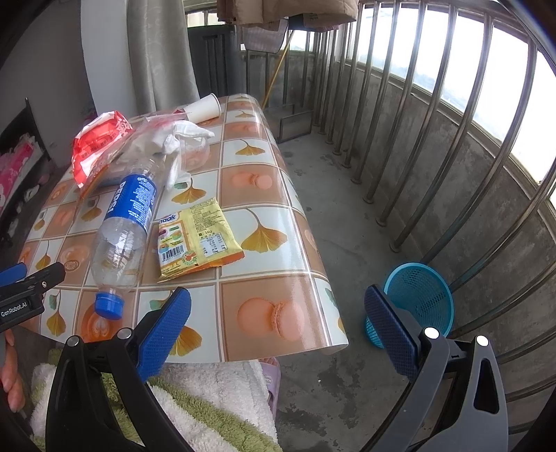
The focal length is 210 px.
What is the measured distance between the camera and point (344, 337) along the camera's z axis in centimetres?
18.6

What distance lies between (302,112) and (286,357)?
139.2cm

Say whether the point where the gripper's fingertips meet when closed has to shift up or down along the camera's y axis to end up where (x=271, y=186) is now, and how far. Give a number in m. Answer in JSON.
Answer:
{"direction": "up", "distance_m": 0.098}

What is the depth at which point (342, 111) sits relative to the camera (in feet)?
3.74

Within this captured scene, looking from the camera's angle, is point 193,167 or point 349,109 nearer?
point 193,167

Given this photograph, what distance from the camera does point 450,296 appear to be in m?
0.45

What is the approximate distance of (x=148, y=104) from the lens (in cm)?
76.3

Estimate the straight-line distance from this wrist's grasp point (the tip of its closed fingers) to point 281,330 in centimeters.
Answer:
6.9

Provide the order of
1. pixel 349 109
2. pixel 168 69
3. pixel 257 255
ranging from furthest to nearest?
1. pixel 349 109
2. pixel 168 69
3. pixel 257 255

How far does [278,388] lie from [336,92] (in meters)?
1.50

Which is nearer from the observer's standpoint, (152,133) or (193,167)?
(152,133)

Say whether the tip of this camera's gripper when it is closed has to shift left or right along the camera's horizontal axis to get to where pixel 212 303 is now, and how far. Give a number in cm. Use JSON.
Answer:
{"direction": "left", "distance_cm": 6.3}

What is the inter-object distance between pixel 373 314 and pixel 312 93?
5.965 ft

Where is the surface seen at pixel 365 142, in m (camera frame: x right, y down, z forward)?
(0.440, -0.430, 0.935)

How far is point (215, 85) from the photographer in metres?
0.89

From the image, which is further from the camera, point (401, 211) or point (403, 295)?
point (401, 211)

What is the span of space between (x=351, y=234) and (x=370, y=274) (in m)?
0.20

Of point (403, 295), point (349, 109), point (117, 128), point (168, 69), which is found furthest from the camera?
point (349, 109)

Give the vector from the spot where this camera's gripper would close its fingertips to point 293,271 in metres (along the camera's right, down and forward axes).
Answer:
(0.016, 0.006, 0.087)

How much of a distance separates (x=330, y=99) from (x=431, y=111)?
0.91 metres

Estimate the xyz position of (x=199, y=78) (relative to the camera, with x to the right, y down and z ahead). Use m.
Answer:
(-0.389, -0.768, 0.833)

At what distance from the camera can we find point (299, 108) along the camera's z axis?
5.089 ft

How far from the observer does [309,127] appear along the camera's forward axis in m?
1.43

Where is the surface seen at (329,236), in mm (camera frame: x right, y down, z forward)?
(217, 31, 865)

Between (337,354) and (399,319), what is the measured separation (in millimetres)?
630

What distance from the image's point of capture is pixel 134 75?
650mm

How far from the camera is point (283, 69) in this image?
1.35 meters
